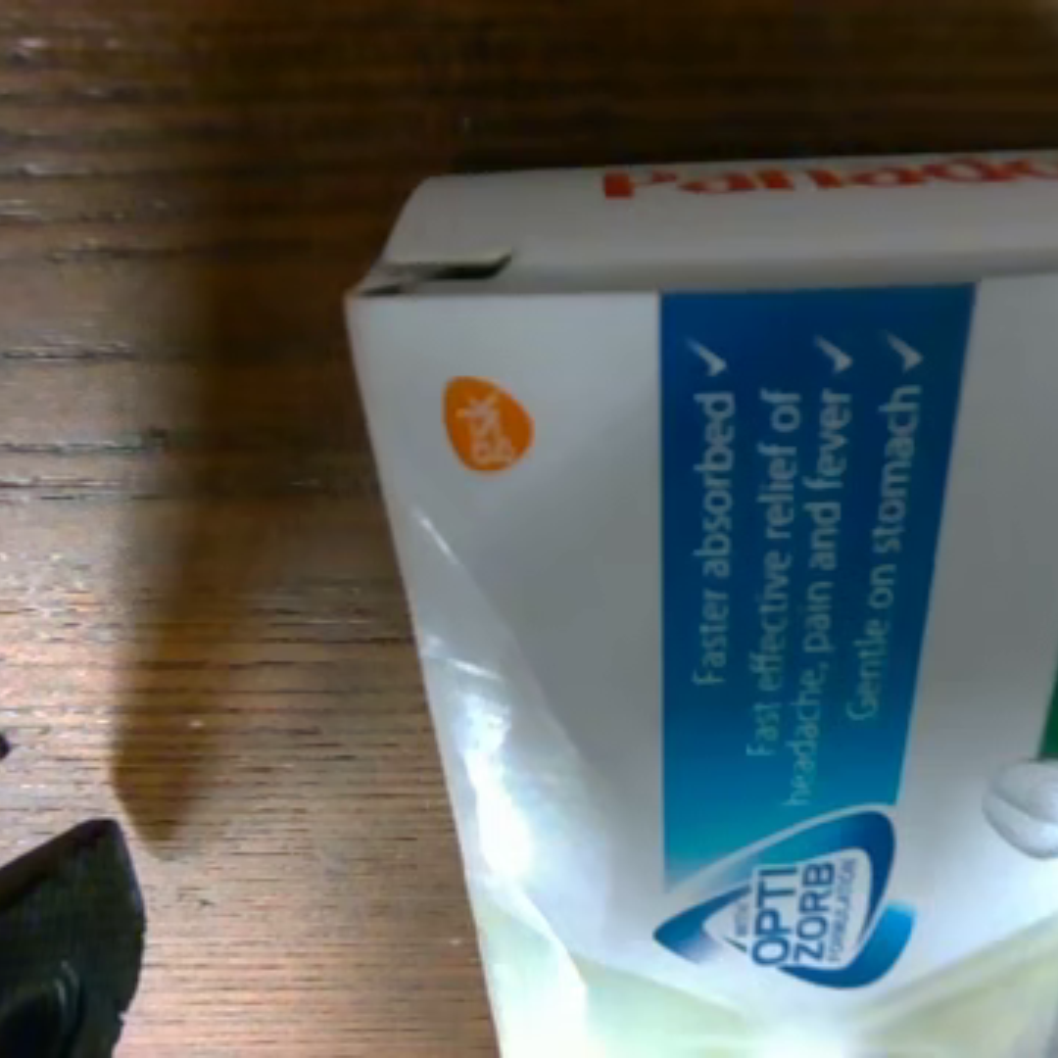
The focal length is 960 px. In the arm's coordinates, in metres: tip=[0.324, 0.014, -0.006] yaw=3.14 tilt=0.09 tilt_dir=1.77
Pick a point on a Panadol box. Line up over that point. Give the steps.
Panadol box: pixel (850, 427)
Spot straight below the gripper: (599, 815)
Offset right in the picture: about 0.013 m
Offset up in the picture: about 0.058 m
Picture right, in the arm's axes = (cos(yaw), sin(yaw)) = (cos(3.14), sin(3.14)) = (-1.000, 0.002)
Picture up, in the arm's axes = (-sin(yaw), cos(yaw)) = (-0.002, -1.000)
Move = offset right * picture right + offset up * picture up = 0.013 * (-1.000, 0.002) + 0.058 * (-0.002, -1.000) = (-0.013, -0.058) m
Target = tip + move = (0.324, 0.014) + (-0.013, -0.058) = (0.311, -0.044) m
Distance to move = sqrt((-0.013)^2 + (-0.058)^2) = 0.059 m
Lined up already (within 0.02 m)? 0.059 >= 0.02, so no
